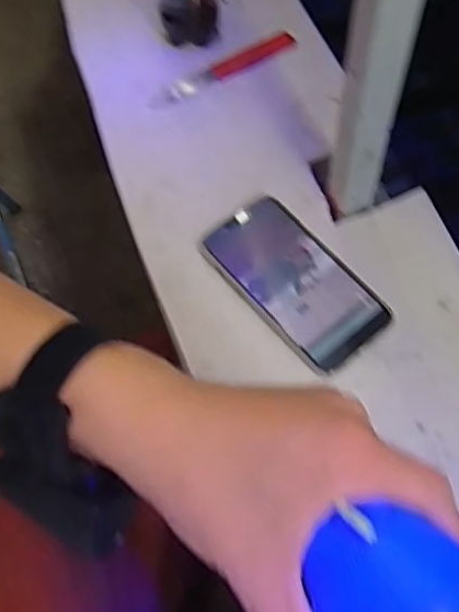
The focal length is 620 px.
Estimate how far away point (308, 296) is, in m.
0.506
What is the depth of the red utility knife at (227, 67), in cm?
62.9
